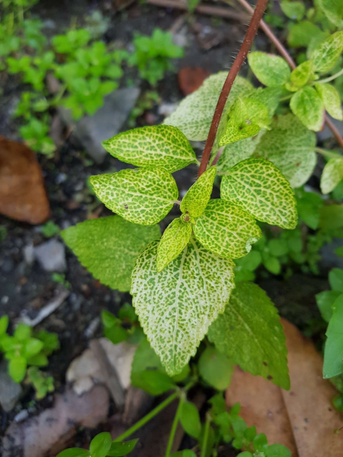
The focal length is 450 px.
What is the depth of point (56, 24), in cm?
33.2
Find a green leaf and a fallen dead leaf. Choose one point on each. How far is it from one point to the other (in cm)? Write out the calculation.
Green leaf: at (180, 300), depth ≈ 15.8 cm
Fallen dead leaf: at (191, 78), depth ≈ 30.3 cm
Gap in the image plane ≈ 12.6 cm
Depth gap = 30.3 - 15.8 = 14.5 cm
Total distance = √(gap in the image plane² + depth gap²) = √(12.6² + 14.5²) = 19.2 cm
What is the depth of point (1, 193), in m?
0.264
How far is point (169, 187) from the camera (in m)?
0.153
